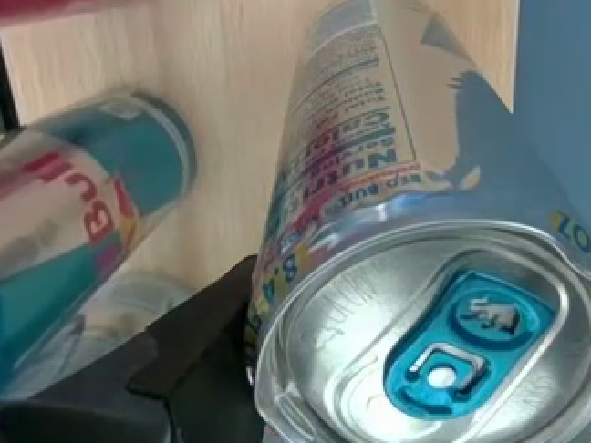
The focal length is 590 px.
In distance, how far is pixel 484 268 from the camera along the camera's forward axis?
0.233 feet

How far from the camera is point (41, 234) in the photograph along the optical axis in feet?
0.480

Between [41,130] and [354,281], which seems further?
[41,130]

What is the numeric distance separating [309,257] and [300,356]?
14 millimetres

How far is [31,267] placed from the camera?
0.141 meters

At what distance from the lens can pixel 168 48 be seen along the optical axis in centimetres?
22.3

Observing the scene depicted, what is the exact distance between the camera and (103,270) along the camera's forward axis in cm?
16.7

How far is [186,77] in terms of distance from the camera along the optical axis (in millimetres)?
225

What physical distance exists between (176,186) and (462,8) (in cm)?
11.7

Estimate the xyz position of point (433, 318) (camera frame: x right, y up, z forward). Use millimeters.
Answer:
(17, -12, 73)

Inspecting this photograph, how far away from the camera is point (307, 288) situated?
0.242 feet

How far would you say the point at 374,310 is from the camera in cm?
7.5

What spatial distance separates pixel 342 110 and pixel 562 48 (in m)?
0.173

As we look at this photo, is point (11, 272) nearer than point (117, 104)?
Yes

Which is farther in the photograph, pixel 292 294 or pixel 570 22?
pixel 570 22

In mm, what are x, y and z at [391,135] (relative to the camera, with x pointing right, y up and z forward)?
(15, 13, 88)

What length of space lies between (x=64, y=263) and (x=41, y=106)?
0.116m
